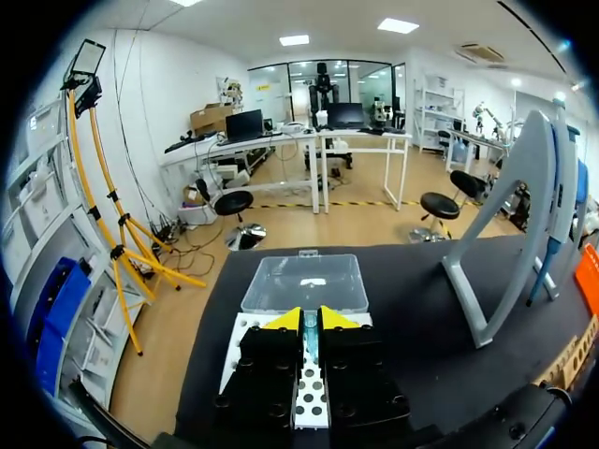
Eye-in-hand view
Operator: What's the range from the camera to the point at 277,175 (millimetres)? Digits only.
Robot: 2802
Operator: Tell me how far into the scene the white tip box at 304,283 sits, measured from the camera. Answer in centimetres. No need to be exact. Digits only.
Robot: 26
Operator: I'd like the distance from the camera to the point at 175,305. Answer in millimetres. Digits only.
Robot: 1121
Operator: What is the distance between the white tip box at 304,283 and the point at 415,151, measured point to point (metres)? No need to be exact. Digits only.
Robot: 4.40
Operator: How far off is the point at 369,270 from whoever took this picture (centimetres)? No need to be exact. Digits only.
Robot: 29
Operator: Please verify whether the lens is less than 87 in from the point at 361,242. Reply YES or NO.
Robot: YES
